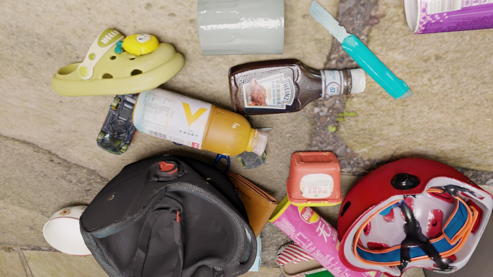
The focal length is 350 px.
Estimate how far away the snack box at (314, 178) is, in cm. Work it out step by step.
Edges: (286, 181), (340, 181)
Actual size ≈ 9.2 cm
Size in the image = 340 − 286 = 54 px
Depth = focal length × actual size ÷ size in the image = 350 × 9.2 ÷ 54 = 59.6 cm
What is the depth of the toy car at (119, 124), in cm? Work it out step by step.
Edges: (133, 93), (109, 152)
Actual size ≈ 10.1 cm
Size in the image = √((133 − 109)² + (152 − 93)²) = 64 px
Depth = focal length × actual size ÷ size in the image = 350 × 10.1 ÷ 64 = 55.2 cm
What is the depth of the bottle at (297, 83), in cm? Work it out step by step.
Edges: (229, 90), (365, 80)
Actual size ≈ 20.1 cm
Size in the image = √((365 − 229)² + (90 − 80)²) = 136 px
Depth = focal length × actual size ÷ size in the image = 350 × 20.1 ÷ 136 = 51.7 cm
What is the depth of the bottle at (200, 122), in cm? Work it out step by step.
Edges: (134, 104), (267, 143)
Actual size ≈ 19.8 cm
Size in the image = √((267 − 134)² + (143 − 104)²) = 139 px
Depth = focal length × actual size ÷ size in the image = 350 × 19.8 ÷ 139 = 49.9 cm
